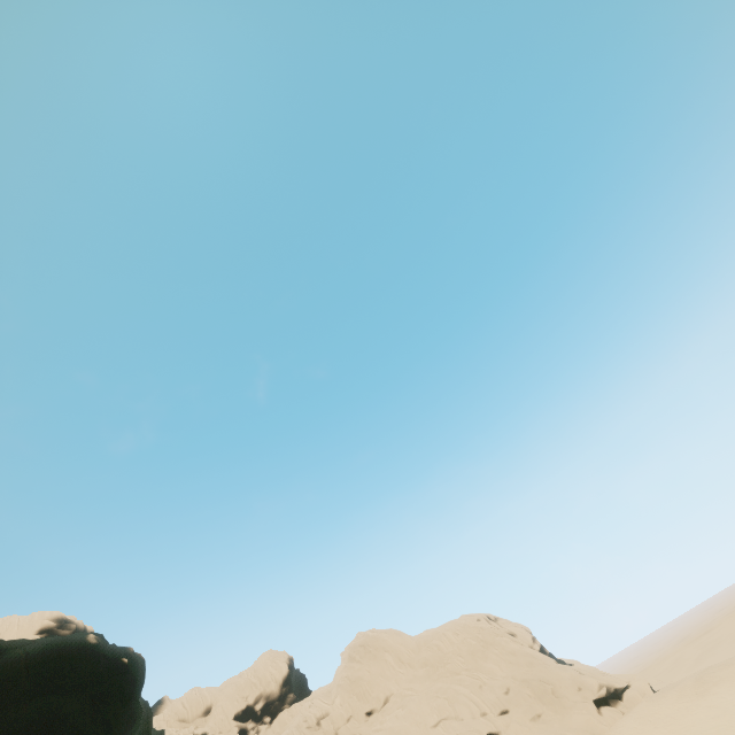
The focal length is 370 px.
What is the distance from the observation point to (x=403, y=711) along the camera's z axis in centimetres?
5188

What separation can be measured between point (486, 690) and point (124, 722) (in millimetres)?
49751

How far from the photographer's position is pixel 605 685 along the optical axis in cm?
4553

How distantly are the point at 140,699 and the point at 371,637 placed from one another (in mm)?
53989

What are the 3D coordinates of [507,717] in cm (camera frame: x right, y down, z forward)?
(1757, 4404, 4628)

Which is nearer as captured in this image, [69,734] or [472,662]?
[69,734]

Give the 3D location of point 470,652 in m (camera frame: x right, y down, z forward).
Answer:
(15.70, 43.58, 56.12)

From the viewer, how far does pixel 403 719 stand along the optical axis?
50500 mm

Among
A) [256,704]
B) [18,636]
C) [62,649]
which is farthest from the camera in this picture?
[18,636]

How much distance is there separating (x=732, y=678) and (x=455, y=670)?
32.7 metres

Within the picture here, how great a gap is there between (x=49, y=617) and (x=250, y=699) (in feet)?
161

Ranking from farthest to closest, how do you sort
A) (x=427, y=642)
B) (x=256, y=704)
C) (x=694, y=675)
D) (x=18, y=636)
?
(x=18, y=636) → (x=256, y=704) → (x=427, y=642) → (x=694, y=675)

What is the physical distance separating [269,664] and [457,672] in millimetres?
42612

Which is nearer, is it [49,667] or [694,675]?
[49,667]

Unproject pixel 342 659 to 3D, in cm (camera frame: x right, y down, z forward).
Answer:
(-457, 5408, 6800)

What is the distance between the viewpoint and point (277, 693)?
227 feet

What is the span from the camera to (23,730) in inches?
585

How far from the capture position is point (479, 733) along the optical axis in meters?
44.8

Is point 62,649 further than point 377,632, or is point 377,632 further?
point 377,632

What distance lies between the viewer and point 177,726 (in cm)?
6594

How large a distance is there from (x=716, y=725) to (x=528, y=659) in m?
24.1

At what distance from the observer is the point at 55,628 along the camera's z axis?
77.4m

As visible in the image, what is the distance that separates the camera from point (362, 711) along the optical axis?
56.3 metres
